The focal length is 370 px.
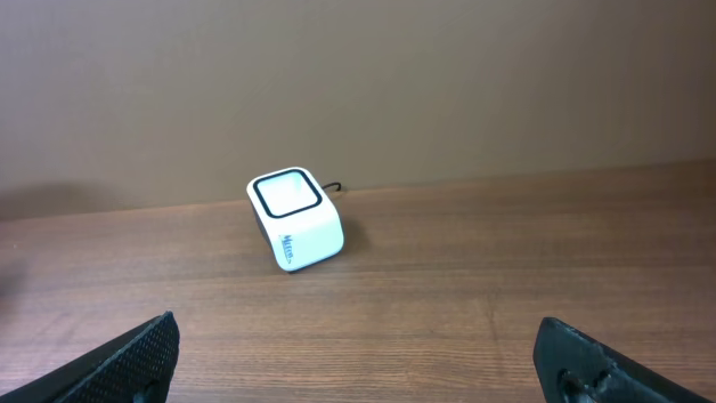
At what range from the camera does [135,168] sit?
662 millimetres

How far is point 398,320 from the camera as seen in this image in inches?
13.97

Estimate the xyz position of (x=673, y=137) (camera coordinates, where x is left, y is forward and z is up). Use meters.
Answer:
(-0.486, 0.565, 0.098)

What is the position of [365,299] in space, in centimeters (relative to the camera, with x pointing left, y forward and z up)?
(-0.8, 38.8, -10.3)

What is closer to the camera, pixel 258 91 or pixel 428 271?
pixel 428 271

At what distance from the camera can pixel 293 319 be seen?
1.231 feet

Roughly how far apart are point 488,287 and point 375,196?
0.270 metres

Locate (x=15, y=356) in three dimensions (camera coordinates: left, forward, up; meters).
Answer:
(0.354, 0.379, -0.160)

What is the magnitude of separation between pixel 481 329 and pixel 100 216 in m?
0.699

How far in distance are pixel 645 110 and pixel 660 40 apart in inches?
3.81

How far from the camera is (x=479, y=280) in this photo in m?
0.392

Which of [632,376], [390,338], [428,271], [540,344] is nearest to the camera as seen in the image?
[632,376]

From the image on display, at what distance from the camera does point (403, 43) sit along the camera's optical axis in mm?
531

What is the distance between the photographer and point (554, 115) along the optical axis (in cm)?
56.2

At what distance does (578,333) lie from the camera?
0.265 feet

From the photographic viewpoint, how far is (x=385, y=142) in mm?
603

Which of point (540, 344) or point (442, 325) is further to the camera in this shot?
point (442, 325)

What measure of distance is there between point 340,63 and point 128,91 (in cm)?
35.4

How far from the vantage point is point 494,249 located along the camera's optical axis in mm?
437

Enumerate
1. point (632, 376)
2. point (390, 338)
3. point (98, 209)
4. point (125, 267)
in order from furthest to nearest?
point (98, 209)
point (125, 267)
point (390, 338)
point (632, 376)

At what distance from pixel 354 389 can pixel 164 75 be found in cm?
54.5

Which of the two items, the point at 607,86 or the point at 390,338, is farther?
the point at 607,86

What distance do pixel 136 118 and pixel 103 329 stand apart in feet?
1.209
